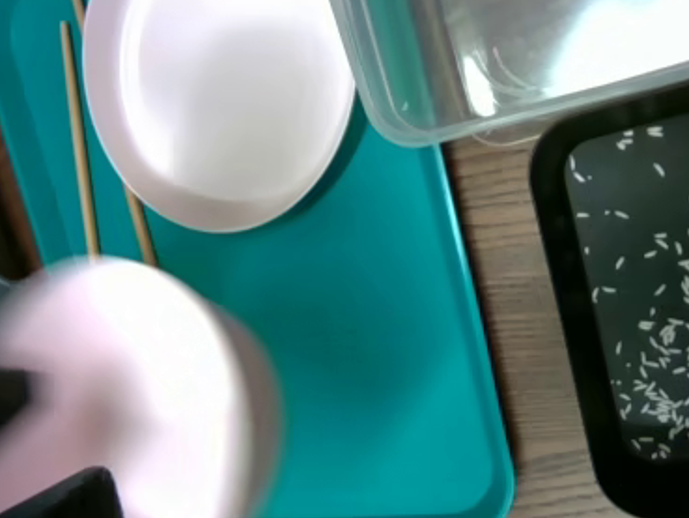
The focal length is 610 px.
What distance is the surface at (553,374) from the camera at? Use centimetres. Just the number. 30.9
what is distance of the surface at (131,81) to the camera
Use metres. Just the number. 0.390
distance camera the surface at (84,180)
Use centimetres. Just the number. 43.3
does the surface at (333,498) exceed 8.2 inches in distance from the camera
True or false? true
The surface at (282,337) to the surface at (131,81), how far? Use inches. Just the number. 7.2
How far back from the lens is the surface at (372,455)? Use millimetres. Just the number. 367
